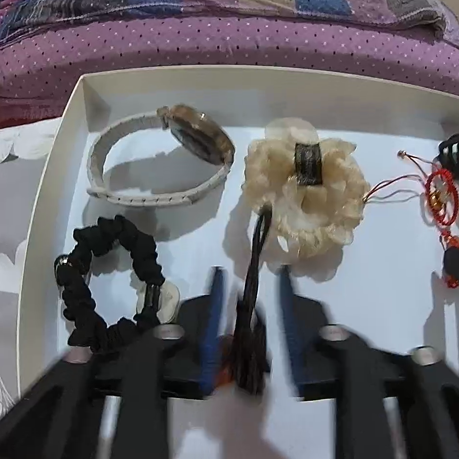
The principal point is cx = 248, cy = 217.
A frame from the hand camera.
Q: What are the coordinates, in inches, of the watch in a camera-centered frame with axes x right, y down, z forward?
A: (-2.0, -0.8, 6.9)
